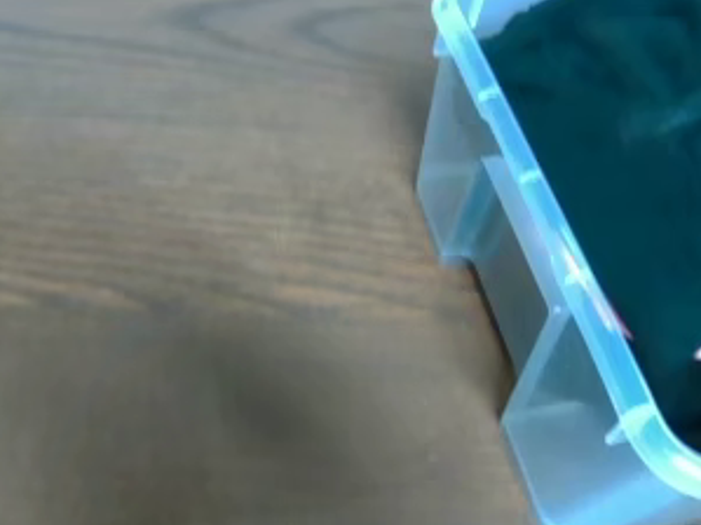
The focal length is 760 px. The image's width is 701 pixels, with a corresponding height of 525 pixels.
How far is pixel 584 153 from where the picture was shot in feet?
1.173

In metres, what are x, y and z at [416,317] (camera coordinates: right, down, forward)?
(0.036, 0.031, 0.432)

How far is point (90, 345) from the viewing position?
0.386 metres

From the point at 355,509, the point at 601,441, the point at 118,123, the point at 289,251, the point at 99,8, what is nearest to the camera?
the point at 601,441

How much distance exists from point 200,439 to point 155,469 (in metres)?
0.026

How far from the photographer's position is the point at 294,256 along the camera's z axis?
442 mm

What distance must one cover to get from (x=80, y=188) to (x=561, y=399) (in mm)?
294

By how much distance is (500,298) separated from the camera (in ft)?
1.361

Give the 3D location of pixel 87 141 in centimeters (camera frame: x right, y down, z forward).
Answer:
(-16.5, -7.5, 46.7)

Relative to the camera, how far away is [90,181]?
45.0 centimetres

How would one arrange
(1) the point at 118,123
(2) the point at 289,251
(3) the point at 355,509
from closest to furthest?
(3) the point at 355,509, (2) the point at 289,251, (1) the point at 118,123

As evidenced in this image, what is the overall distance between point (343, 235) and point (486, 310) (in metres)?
0.094

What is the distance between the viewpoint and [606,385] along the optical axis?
27.2 cm

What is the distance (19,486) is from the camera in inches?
13.26

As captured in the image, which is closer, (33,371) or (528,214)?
(528,214)

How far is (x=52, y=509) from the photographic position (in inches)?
13.15

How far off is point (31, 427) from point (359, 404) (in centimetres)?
16.5

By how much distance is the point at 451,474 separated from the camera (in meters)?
0.380

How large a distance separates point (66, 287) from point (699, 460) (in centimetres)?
31.1

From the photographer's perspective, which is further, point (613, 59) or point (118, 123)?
point (118, 123)

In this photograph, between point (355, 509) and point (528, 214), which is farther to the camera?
point (355, 509)

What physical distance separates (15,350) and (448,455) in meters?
0.229

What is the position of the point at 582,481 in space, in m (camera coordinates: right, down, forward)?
(0.098, 0.094, 0.329)
